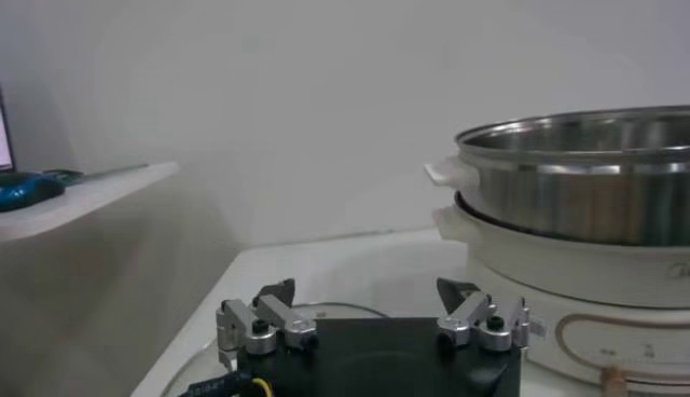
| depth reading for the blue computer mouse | 0.38m |
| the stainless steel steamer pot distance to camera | 0.25m |
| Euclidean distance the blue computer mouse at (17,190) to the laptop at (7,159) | 0.33m |
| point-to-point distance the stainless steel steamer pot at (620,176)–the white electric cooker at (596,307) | 0.11m |
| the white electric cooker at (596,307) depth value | 0.29m |
